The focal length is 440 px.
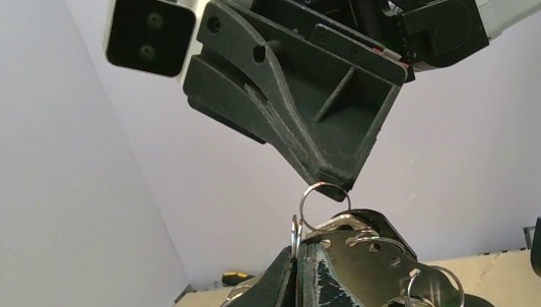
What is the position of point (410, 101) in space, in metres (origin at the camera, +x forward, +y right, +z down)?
(0.713, 0.236, -0.088)

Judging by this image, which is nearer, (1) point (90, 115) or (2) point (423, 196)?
(2) point (423, 196)

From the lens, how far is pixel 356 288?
151 millimetres

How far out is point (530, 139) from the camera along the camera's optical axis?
0.652 m

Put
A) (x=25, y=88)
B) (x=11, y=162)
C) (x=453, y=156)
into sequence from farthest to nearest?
(x=25, y=88), (x=11, y=162), (x=453, y=156)

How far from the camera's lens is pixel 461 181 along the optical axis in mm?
716

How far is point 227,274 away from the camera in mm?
963

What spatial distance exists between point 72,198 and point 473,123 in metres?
0.719

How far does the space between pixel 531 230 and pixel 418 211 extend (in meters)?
0.192

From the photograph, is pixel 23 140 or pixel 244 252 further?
pixel 244 252

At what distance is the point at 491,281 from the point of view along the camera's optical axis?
608 mm

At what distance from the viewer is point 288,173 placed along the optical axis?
0.851 meters

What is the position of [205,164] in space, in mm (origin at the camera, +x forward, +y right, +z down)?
(924, -130, 23)

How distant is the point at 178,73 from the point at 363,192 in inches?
23.16

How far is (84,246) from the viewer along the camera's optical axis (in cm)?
83.2

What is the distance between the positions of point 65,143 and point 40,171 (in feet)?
0.251

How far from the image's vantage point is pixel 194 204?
0.970 metres

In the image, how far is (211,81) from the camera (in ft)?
0.728

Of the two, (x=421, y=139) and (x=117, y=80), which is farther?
(x=117, y=80)

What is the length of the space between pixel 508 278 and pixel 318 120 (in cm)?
57.9

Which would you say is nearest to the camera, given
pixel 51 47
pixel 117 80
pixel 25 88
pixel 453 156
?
pixel 453 156

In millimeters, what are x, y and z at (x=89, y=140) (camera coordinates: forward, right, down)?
(902, -347, -23)

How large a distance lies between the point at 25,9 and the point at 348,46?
2.692 ft
